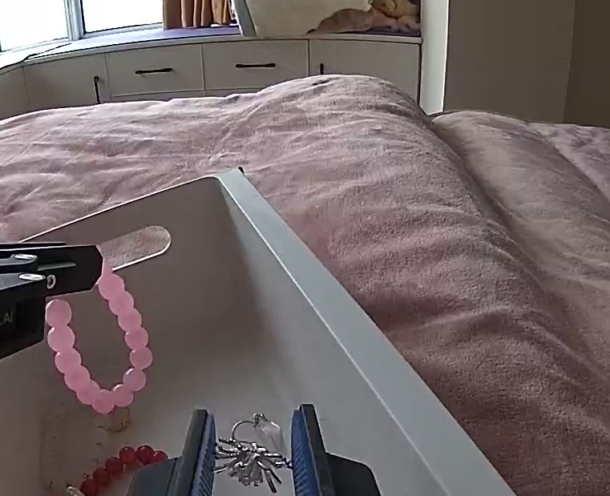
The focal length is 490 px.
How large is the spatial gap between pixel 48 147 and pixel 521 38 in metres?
1.212

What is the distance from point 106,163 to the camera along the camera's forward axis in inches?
22.98

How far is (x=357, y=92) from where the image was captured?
653 mm

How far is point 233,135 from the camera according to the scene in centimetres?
60.2

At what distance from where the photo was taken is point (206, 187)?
11.69 inches

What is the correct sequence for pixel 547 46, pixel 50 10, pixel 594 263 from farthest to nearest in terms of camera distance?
pixel 50 10 → pixel 547 46 → pixel 594 263

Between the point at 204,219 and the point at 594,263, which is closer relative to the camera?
the point at 204,219

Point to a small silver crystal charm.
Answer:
(252, 461)

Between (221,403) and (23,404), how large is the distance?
0.386 ft

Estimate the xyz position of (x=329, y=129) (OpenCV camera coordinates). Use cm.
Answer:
(2.9, -13.2, 54.0)

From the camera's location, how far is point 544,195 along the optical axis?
49.2cm

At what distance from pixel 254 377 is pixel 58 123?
636 millimetres

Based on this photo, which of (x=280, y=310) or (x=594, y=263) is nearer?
(x=280, y=310)

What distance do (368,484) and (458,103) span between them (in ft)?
4.534

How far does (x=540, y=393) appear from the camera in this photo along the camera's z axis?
0.222m

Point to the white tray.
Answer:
[337, 317]

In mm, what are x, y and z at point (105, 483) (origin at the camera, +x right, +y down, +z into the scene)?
(-104, 124, 223)

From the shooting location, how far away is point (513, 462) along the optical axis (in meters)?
0.190

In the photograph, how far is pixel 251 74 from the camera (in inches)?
63.37
